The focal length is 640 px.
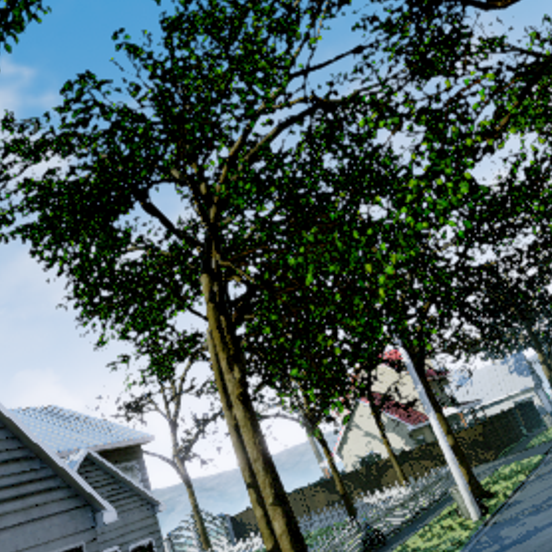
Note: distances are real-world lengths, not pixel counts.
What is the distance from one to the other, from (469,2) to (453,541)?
55.7 feet

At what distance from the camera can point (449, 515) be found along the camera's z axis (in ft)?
85.2

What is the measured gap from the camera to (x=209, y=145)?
10873 millimetres

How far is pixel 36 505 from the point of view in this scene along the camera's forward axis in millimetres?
15313

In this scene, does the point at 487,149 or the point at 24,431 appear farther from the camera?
the point at 24,431

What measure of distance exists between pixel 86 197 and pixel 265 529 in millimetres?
13308

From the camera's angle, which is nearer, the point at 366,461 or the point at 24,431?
the point at 24,431

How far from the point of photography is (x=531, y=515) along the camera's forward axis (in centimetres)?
2027

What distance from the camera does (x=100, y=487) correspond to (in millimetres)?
23943

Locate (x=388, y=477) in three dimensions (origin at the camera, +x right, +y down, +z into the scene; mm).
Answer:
(7398, 12932, 48340)

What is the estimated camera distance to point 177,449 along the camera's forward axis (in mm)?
44345

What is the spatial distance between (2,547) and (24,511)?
0.88m

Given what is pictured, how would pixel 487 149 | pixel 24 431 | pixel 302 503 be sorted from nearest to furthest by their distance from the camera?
pixel 487 149, pixel 24 431, pixel 302 503

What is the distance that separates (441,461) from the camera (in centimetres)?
4672

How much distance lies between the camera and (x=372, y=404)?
38677mm

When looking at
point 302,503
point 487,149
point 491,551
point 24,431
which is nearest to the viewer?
point 487,149

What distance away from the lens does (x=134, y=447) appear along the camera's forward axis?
30586mm

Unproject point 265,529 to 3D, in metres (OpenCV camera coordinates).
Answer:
(-0.50, 7.77, 22.94)

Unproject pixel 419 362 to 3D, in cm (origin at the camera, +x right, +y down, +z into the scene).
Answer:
(571, 308, 2770)

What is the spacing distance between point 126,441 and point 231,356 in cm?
1541

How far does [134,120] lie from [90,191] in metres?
6.11

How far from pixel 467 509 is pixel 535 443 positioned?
76.7 feet
